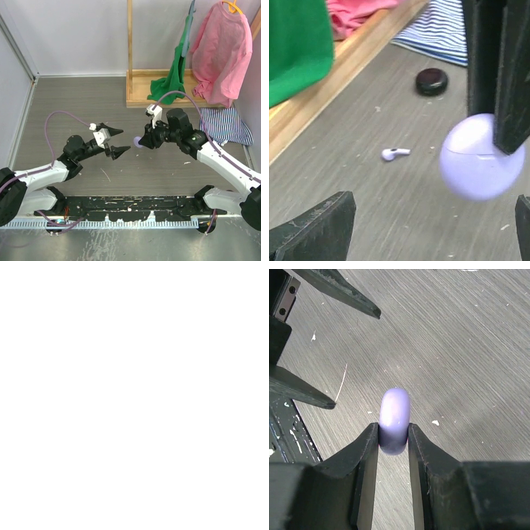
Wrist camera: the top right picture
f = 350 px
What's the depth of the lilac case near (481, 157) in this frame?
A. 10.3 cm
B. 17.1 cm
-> B
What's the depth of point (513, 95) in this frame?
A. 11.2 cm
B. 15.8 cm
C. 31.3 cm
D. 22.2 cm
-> B
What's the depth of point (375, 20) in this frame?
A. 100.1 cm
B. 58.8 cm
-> B
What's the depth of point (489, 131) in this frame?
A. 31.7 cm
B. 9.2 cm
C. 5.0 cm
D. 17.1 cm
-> D
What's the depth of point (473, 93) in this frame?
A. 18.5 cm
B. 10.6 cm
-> A
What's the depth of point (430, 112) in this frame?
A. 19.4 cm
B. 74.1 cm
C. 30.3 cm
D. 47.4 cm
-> D
